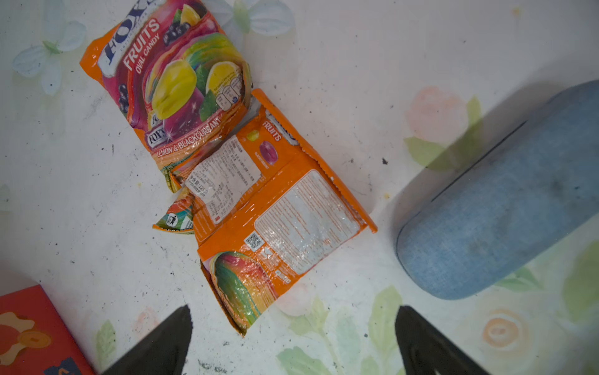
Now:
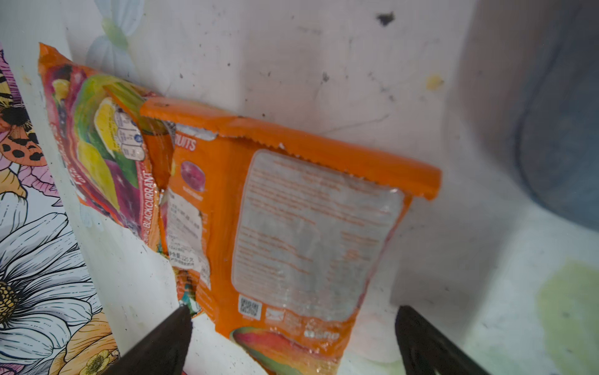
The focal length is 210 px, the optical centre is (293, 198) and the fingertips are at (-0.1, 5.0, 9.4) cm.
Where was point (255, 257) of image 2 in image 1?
[281, 216]
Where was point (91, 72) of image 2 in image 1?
[220, 29]
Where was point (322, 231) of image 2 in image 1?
[322, 223]
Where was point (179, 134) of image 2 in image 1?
[271, 125]
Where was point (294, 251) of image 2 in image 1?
[303, 224]
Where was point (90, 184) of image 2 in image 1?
[144, 78]
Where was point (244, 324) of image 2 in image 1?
[239, 250]
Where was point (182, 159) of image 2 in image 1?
[266, 139]
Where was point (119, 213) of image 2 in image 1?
[159, 120]
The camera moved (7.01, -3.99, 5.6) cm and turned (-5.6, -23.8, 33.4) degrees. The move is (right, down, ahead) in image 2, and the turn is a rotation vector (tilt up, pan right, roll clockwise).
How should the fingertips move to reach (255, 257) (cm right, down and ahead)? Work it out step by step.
Match in image 1: (281, 216)
Lens distortion: small
Without the rotation = (281, 216) rotated by (5.6, 23.8, -33.4) degrees = (373, 174)
Parallax in x = 373 − 255 = 118 px
Pixels from centre = 373 − 293 = 80 px
Depth = (focal length × move right − pixels from centre × move ahead) / parallax = (210 × 7.01 − 80 × 5.6) / 118 = (1472.1 − 448) / 118 = 1024.1 / 118 = 8.7 cm
Right of the camera = (x − centre x) × depth / focal length = (255 − 293) × 8.7 / 210 = -1.6 cm
Down from the camera = (y − centre y) × depth / focal length = (257 − 198) × 8.7 / 210 = 2.4 cm
Offset = (right, down, depth) − fingertips = (-1.6, 2.4, 8.7) − (-0.1, 5.0, 9.4) = (-1.5, -2.6, -0.7) cm
Between the fingers? no
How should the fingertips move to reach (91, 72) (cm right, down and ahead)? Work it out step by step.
Match in image 1: (220, 29)
Lens distortion: small
Without the rotation = (220, 29) rotated by (5.6, 23.8, -33.4) degrees = (224, 62)
Parallax in x = 224 − 91 = 133 px
Pixels from centre = 224 − 293 = -69 px
Depth = (focal length × move right − pixels from centre × move ahead) / parallax = (210 × 7.01 − (-69) × 5.6) / 133 = (1472.1 − (-386.4)) / 133 = 1858.5 / 133 = 14.0 cm
Right of the camera ≈ -13.5 cm
Down from the camera ≈ -7.9 cm
Offset = (right, down, depth) − fingertips = (-13.5, -7.9, 14.0) − (-0.1, 5.0, 9.4) = (-13.4, -12.9, 4.6) cm
Between the fingers? no
